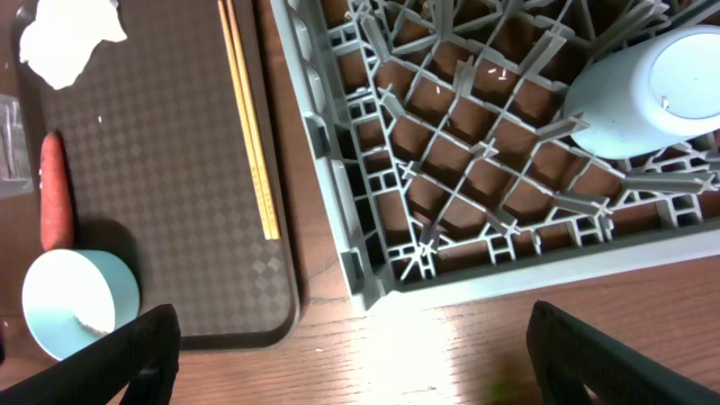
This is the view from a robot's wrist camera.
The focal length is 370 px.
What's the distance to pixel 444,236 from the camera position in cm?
~31.3 centimetres.
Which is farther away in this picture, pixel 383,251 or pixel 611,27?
Pixel 383,251.
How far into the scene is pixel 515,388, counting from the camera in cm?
~32.3 centimetres.
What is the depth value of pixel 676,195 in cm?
~26.3 centimetres.
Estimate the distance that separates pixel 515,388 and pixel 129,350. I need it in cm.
~34.2 centimetres.
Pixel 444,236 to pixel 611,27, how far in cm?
~18.9 centimetres.
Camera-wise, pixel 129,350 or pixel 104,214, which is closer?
Pixel 129,350.
